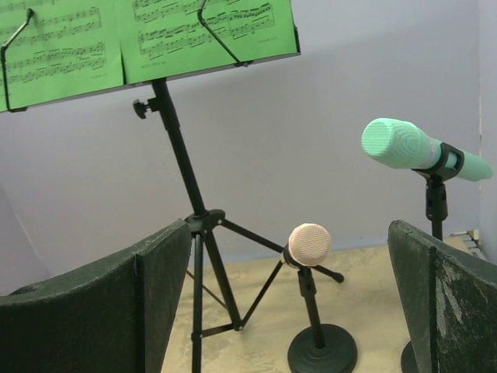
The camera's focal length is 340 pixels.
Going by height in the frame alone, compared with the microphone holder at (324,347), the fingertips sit higher.
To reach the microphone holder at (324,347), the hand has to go right.
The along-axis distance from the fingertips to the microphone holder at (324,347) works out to 58 mm.
